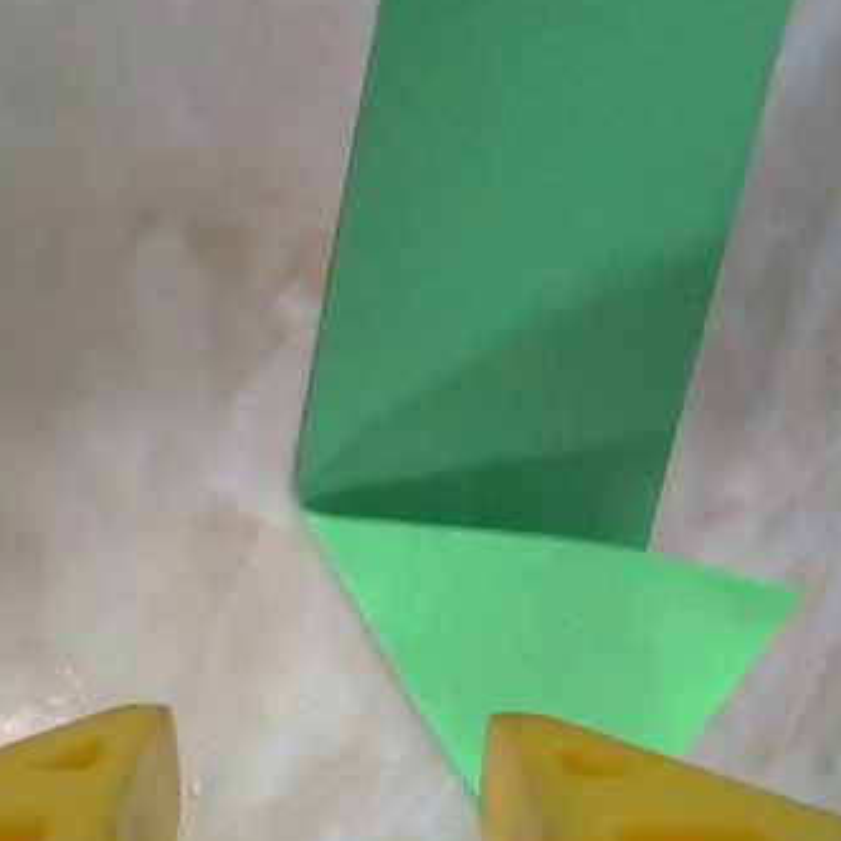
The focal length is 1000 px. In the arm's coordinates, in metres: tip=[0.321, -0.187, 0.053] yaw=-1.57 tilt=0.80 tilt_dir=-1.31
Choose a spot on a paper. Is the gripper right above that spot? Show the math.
Paper: pixel (543, 290)
Going straight down, the gripper lands at: (109, 625)
Error right in the image: about 0.083 m
Error up in the image: about 0.032 m
Image right, in the arm's axes = (cos(yaw), sin(yaw)) = (cos(-1.57), sin(-1.57)) = (0.001, -1.000)
Image up, in the arm's axes = (-sin(yaw), cos(yaw)) = (1.000, 0.001)
Move = error right * image right + error up * image up = 0.083 * (0.001, -1.000) + 0.032 * (1.000, 0.001) = (0.032, -0.083) m
New position = tip + move = (0.321, -0.187) + (0.032, -0.083) = (0.353, -0.270) m
Distance to move = sqrt(0.032^2 + (-0.083)^2) = 0.089 m
Lined up (within 0.02 m)? 0.089 >= 0.02, so no
